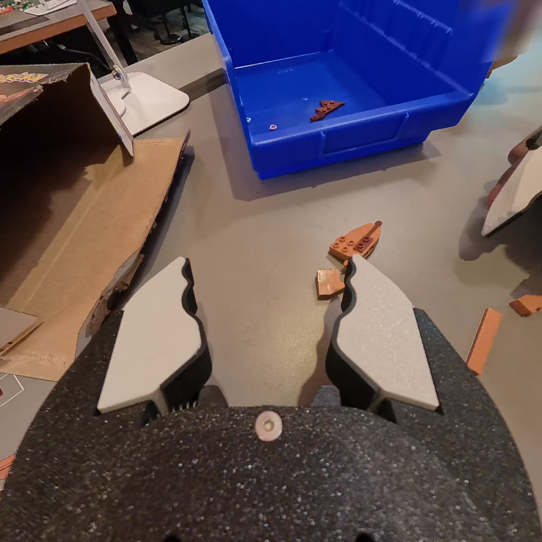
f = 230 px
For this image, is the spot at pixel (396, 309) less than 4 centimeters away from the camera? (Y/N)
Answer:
N
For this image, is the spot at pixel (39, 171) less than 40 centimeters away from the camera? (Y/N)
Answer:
Y
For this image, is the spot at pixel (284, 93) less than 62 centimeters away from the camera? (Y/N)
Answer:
Y
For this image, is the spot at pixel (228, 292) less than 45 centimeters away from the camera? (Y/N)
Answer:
Y
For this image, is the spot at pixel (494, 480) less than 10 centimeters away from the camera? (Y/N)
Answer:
Y
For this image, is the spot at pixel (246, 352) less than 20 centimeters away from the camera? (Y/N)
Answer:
Y
